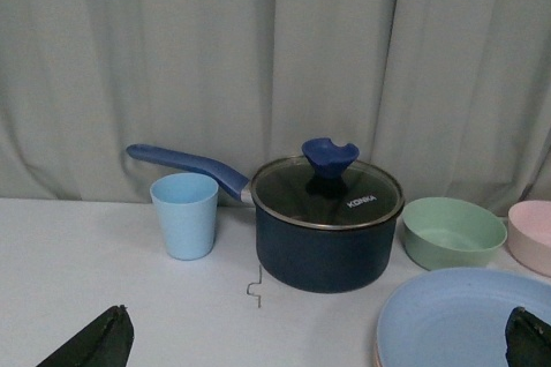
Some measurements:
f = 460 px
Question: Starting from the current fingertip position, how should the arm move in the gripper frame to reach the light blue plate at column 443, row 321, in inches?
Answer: Right by 6.4 in, down by 9.7 in and forward by 10.1 in

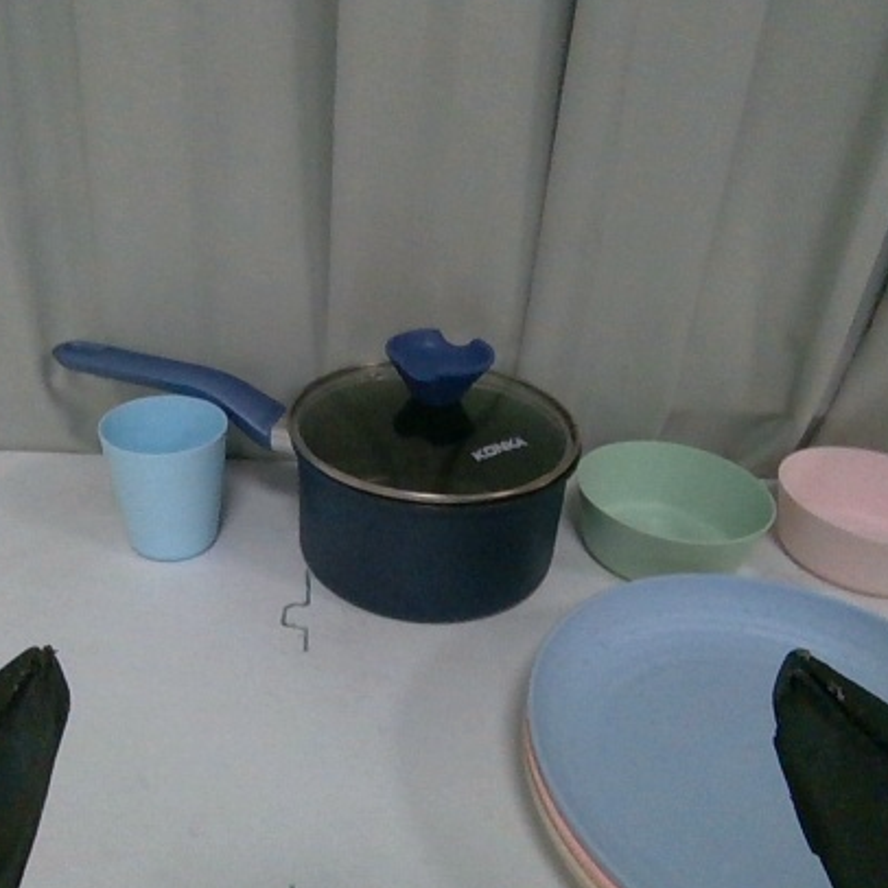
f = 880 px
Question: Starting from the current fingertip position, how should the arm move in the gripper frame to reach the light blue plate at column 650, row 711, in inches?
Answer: Right by 6.0 in, down by 9.7 in and forward by 9.2 in

